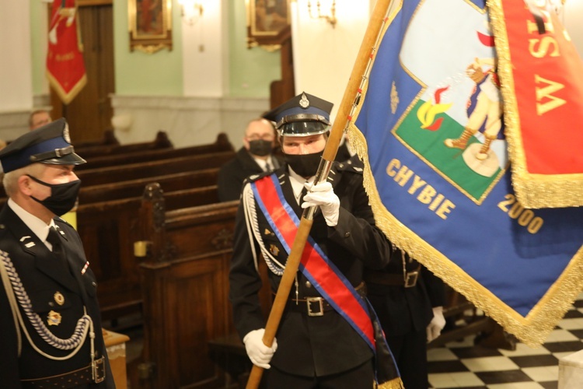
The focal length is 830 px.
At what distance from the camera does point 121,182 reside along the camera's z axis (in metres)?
6.45

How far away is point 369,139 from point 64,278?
1.04 meters

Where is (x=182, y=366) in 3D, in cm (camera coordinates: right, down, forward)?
(-61, 96, 461)

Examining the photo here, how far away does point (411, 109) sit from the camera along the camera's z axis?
8.46 ft

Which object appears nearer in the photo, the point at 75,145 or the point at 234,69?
the point at 75,145

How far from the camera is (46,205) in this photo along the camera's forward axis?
8.10 feet

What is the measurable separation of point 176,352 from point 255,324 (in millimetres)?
1789

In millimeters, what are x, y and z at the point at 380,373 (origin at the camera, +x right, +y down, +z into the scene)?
(315, 633, 2928)

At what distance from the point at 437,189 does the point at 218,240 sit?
8.17 ft

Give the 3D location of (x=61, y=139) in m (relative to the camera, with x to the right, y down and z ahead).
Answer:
(-0.70, -0.17, 2.51)

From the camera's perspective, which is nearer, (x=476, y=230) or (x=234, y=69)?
(x=476, y=230)

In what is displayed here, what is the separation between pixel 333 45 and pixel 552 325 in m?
4.32

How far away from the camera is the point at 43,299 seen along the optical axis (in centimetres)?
240

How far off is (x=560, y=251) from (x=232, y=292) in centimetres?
116

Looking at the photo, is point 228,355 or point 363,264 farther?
point 228,355

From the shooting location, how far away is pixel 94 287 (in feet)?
8.50

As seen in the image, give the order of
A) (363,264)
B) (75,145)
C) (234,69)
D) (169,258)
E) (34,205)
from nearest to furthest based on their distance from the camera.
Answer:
(34,205) < (363,264) < (169,258) < (75,145) < (234,69)

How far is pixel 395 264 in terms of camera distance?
360 cm

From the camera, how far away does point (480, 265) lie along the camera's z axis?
8.25ft

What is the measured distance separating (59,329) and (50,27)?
310 inches

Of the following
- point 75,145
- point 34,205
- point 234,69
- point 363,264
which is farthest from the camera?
point 234,69

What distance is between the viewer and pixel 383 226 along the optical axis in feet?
8.55

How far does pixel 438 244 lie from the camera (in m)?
2.56
